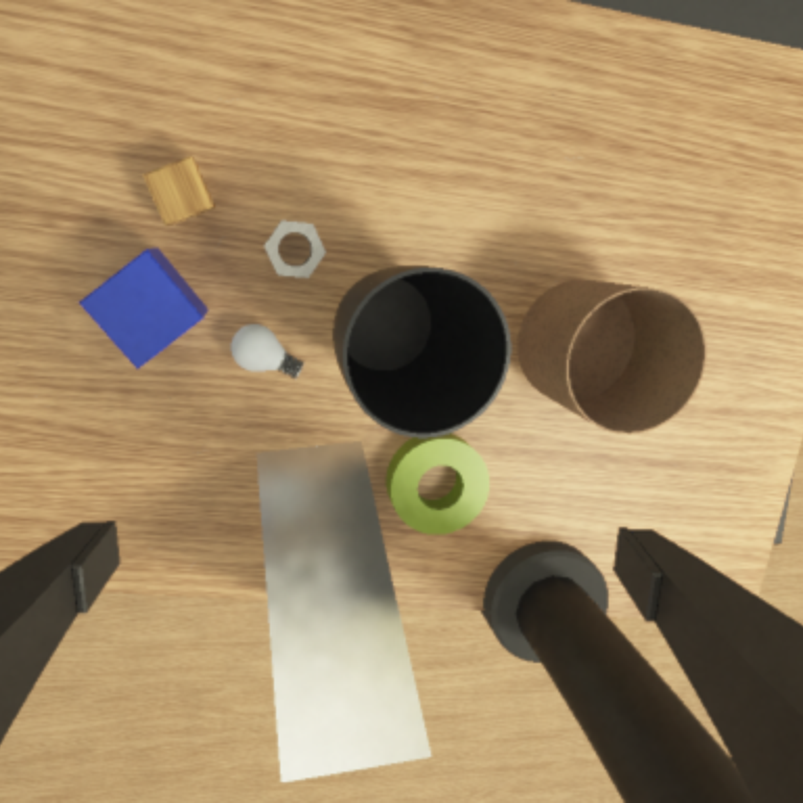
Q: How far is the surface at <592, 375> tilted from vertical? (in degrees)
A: 90°
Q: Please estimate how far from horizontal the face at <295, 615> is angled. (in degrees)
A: 59°
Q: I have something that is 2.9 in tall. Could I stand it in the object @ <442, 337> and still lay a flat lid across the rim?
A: yes
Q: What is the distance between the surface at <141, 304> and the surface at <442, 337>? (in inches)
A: 7.1 in
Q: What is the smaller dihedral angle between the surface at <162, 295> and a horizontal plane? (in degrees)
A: 0°
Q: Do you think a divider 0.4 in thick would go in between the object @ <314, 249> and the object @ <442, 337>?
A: yes
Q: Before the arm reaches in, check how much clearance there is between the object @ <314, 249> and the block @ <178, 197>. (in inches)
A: 1.4 in
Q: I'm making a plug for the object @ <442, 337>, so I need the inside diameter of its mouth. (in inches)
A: 3.1 in
